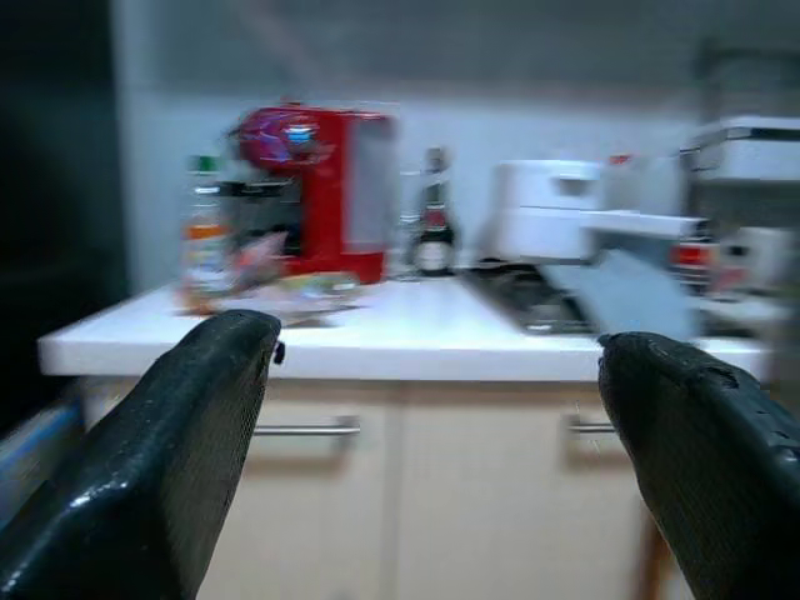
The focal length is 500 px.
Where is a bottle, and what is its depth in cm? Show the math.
Pixel: (434, 244)
Edges: (433, 149), (433, 276)
Apparent size = 276 − 149 = 127 px
Actual size ≈ 23.4 cm
Depth = focal length × actual size / apparent size = 500 × 23.4 / 127 = 92.1 cm
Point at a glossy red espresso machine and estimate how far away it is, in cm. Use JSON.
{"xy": [334, 155], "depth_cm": 79.3}
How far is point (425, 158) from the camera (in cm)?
100.4
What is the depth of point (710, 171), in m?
0.992
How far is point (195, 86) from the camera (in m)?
0.930
